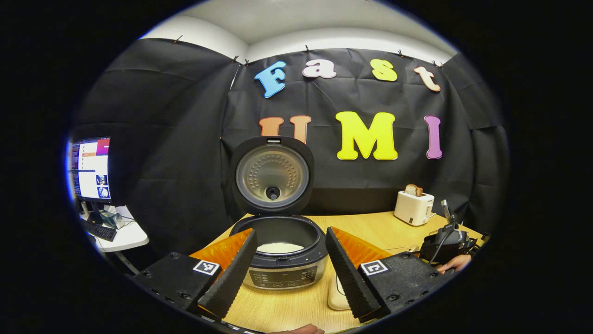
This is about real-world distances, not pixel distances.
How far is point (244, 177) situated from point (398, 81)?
0.98 m

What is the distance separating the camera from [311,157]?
346 millimetres

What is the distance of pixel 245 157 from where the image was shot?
1.086ft

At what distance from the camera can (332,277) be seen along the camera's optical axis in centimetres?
25.4

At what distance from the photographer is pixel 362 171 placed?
2.219 ft

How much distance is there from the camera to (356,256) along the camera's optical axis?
8.4cm

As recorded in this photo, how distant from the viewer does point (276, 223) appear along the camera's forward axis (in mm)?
354

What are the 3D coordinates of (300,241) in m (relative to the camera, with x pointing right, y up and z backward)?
(0.012, -0.212, -0.332)

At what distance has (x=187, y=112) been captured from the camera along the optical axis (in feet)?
2.10

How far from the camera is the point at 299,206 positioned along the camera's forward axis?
38.5 centimetres

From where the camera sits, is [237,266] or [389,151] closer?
[237,266]

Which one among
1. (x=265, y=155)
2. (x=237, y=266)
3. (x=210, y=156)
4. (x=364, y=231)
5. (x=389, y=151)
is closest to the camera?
(x=237, y=266)

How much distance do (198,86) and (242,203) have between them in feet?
2.94

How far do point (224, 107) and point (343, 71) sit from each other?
82.6cm

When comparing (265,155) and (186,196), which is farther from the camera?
(186,196)

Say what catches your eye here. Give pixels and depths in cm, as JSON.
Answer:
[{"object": "rice cooker", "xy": [283, 264], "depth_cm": 17.6}]

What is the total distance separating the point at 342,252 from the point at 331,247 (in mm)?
26

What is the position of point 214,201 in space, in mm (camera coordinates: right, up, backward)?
(-530, -244, -827)
